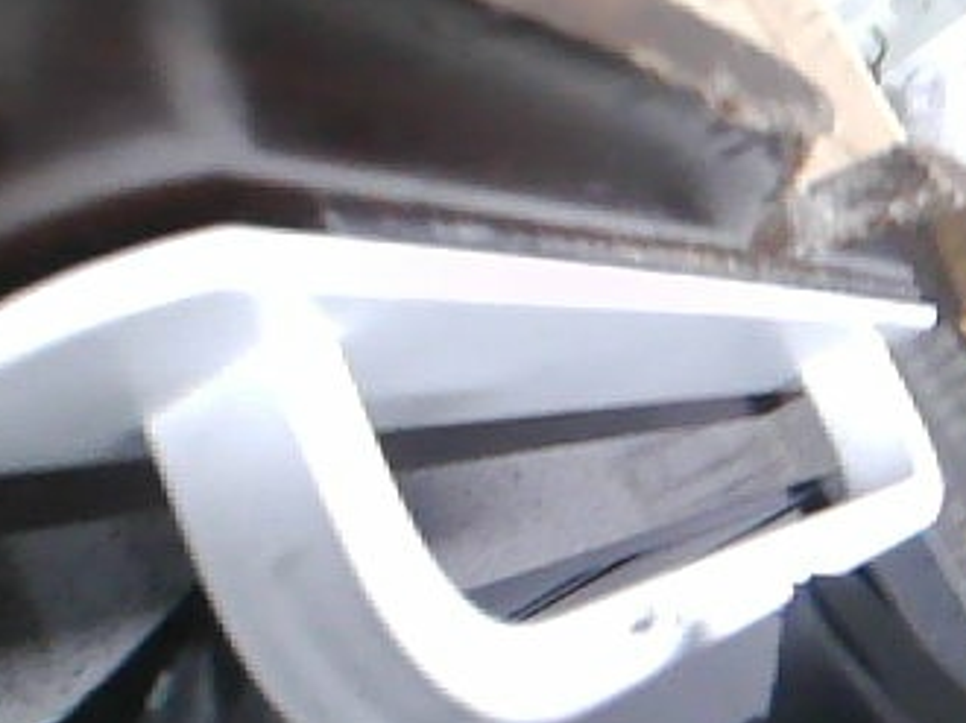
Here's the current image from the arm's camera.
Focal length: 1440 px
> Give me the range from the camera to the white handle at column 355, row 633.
3.6 inches
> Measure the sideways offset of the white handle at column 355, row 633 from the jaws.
left 0.5 inches
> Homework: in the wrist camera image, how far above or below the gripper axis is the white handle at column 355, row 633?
up 0.7 inches
